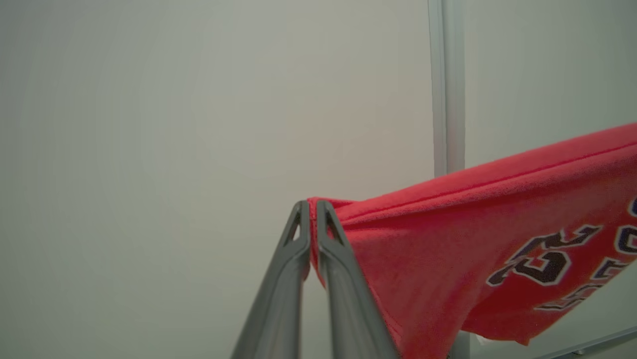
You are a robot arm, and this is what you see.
- So how far away from us is the point at x=513, y=104 in this picture in inches? Roughly is fine. Leave out the unit.
= 18
- between the point at x=545, y=67 and the point at x=232, y=12 which is further from camera
= point at x=545, y=67
- depth check: the point at x=512, y=112 beyond the point at x=94, y=188?
= Yes
- Check: the point at x=162, y=309 nearer than 10 inches to camera?
= No
- What distance is there between the point at x=545, y=67 and the point at x=232, y=12 in inches? Roughly is fine. Leave out the unit.
= 23
- Guess how far the point at x=131, y=312 is from the lens. (Unit: inches) Roughly is fine. Leave out the unit.
= 16
